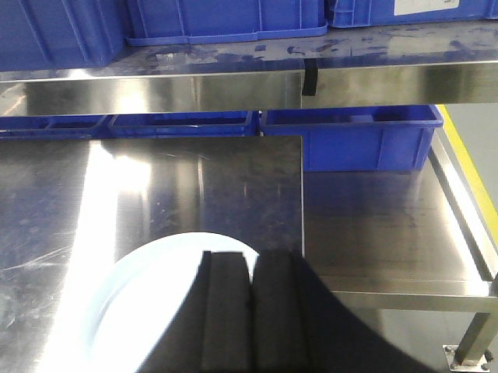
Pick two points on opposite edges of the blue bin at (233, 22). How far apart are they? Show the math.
Actual size ~ 32.6 cm
Opposite edges: (131, 22), (326, 22)
Apparent size = 326 - 131 = 195 px
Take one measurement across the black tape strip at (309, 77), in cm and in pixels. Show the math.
Actual size ~ 5.2 cm
Opposite edges: (309, 96), (311, 58)
Apparent size = sqrt((311 - 309)**2 + (96 - 58)**2) = 38 px
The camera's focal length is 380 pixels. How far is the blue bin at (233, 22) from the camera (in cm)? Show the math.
Distance from the camera = focal length * actual size / apparent size = 380 * 32.6 / 195 = 63.5 cm
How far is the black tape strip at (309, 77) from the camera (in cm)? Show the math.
Distance from the camera = focal length * actual size / apparent size = 380 * 5.2 / 38 = 52.0 cm
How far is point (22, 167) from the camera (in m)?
0.562
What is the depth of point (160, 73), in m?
0.538
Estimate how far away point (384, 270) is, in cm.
83.8
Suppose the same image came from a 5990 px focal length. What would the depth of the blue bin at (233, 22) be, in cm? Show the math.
Distance from the camera = focal length * actual size / apparent size = 5990 * 32.6 / 195 = 1001.4 cm
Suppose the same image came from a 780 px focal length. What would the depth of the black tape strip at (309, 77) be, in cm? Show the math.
Distance from the camera = focal length * actual size / apparent size = 780 * 5.2 / 38 = 106.7 cm
